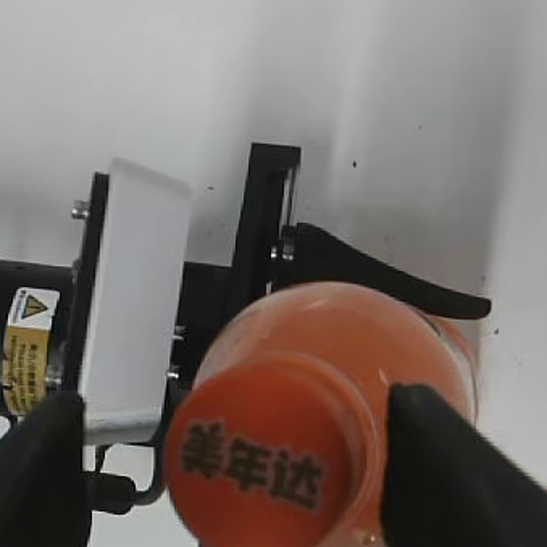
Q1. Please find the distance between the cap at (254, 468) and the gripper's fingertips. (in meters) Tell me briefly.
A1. Approximately 0.008 m.

